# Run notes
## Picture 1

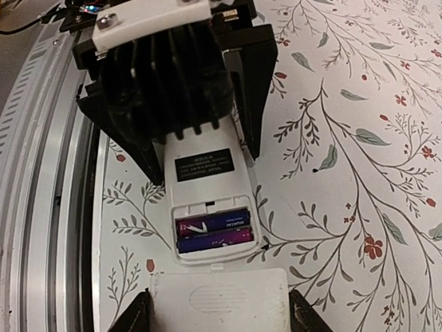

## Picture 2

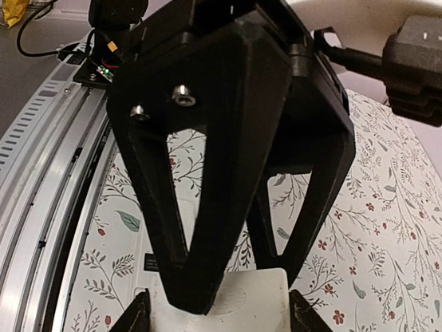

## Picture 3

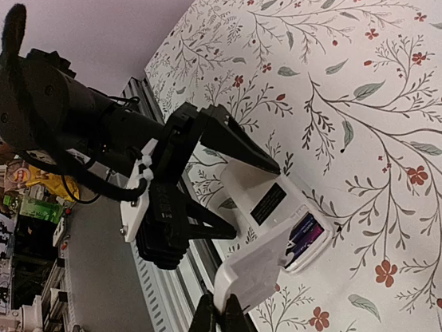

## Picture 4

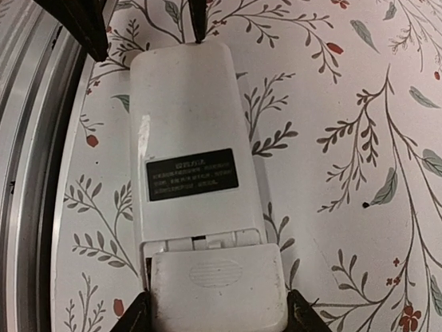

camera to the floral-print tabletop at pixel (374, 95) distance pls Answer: 14.1 cm
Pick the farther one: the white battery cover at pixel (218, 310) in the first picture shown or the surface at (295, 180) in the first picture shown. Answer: the surface at (295, 180) in the first picture shown
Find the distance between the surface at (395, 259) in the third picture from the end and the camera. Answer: 33.0 cm
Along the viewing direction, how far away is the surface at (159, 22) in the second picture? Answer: 8.4 cm
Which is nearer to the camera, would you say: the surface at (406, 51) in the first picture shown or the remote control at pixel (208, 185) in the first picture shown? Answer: the remote control at pixel (208, 185) in the first picture shown
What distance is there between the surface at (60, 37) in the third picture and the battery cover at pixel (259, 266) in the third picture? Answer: 68.1 cm
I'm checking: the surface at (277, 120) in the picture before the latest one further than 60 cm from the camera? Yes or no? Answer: no
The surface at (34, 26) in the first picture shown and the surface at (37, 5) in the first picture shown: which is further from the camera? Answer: the surface at (37, 5) in the first picture shown
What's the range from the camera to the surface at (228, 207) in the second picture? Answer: 6.6 cm
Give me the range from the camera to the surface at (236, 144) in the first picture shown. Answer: 18.1 cm
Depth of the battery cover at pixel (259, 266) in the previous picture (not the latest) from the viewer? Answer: 9.8 cm
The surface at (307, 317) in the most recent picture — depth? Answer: 7.2 cm
